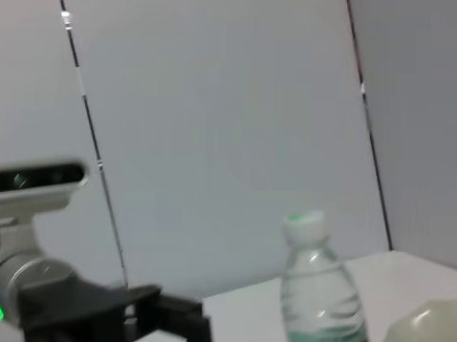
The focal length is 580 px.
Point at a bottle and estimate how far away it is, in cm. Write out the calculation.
Location: (323, 319)
Opposite edges: (284, 320), (360, 304)
Size in pixels = sqrt((360 - 284)^2 + (320 - 304)^2) = 78 px
True size: about 5.6 cm
Distance from the camera = focal length * true size / size in pixels = 580 * 5.6 / 78 = 41.6 cm
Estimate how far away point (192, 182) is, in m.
0.840
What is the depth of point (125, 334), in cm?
38.0
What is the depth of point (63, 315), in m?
0.371
